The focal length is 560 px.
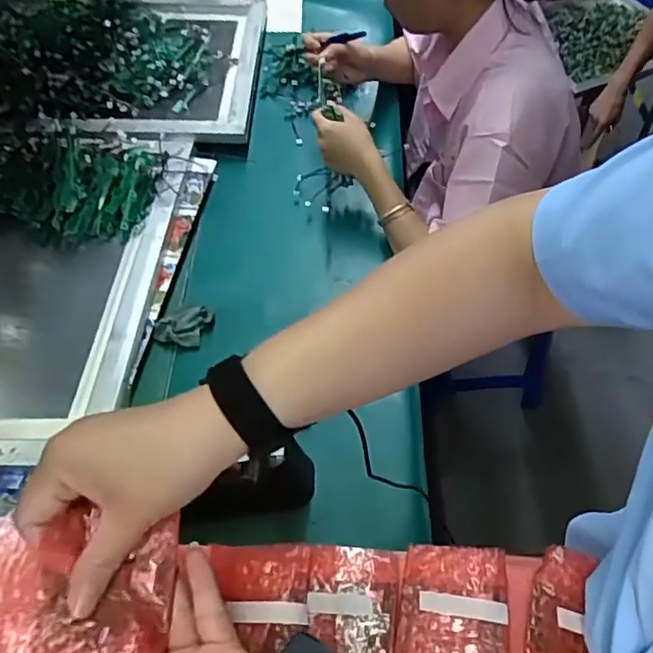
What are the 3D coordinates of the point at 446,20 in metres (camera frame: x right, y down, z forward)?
(0.159, -0.396, 0.720)

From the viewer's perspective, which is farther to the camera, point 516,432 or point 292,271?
point 516,432

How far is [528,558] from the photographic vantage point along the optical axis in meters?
0.49

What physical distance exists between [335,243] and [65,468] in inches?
23.77

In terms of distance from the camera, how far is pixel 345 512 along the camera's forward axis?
621 mm

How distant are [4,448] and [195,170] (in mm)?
446

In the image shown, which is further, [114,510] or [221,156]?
[221,156]

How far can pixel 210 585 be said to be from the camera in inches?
13.24

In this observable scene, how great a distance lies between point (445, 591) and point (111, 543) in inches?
8.15

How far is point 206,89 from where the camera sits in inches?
38.19

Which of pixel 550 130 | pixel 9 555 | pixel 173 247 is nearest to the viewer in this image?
pixel 9 555

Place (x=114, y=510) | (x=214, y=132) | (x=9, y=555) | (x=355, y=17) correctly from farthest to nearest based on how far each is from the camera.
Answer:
(x=355, y=17)
(x=214, y=132)
(x=9, y=555)
(x=114, y=510)

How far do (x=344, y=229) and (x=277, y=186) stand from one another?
0.12 metres

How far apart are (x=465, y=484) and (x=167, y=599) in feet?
3.30

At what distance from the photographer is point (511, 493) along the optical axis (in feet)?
4.03

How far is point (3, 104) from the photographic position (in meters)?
0.93

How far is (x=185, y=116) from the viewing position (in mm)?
959

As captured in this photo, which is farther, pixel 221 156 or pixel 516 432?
pixel 516 432

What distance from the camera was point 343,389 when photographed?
0.34 m

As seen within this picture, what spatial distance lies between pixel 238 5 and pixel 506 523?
1174 millimetres

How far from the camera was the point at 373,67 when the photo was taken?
0.94 m

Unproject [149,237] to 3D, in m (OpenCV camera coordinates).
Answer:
(-0.229, -0.119, 0.819)

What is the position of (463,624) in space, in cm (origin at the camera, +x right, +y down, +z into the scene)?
(9.0, 19.4, 35.4)
